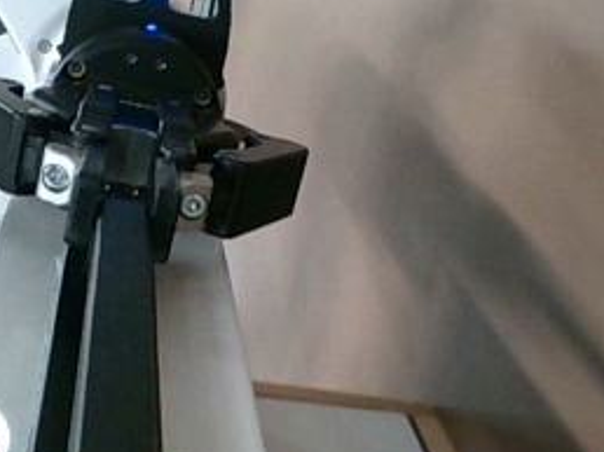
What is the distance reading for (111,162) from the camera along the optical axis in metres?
0.251

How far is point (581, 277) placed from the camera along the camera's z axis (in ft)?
1.007

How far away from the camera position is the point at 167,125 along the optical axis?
27.3 cm

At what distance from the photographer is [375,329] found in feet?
1.612

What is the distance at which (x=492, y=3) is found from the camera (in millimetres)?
400

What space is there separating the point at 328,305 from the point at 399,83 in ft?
0.503

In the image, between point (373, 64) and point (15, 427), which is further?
point (373, 64)

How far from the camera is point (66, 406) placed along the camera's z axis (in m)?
0.198

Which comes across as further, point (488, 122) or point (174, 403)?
point (488, 122)

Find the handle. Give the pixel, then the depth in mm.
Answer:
(111, 399), 162 mm

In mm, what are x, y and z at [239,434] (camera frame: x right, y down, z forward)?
(-14, 47, 206)

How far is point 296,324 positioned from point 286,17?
31.7 centimetres

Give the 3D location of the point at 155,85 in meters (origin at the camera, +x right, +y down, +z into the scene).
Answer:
(-0.051, -0.049, 0.309)

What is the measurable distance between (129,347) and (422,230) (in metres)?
0.283

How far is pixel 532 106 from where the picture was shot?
353 millimetres

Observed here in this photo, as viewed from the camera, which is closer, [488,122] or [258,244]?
[488,122]

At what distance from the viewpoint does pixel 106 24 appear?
1.051 feet

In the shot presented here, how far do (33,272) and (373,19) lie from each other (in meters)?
0.364
